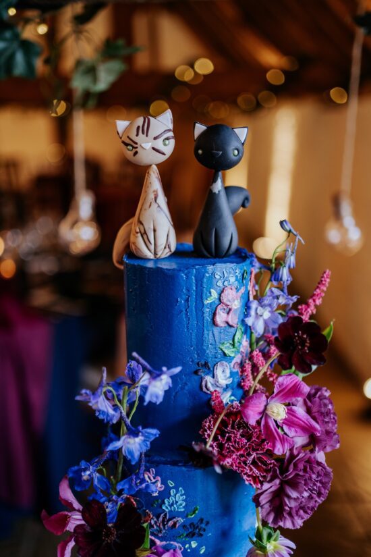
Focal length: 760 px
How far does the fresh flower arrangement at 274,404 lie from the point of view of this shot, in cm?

Looks like 59.7 centimeters.

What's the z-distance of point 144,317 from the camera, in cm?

Approximately 63.9 centimeters.

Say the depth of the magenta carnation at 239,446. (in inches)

Somewhere near 23.8 inches.

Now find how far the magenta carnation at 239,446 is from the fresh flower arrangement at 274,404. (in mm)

The distance is about 44 millimeters.

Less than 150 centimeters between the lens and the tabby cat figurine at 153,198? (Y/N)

Y

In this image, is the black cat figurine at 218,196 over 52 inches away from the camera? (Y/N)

N

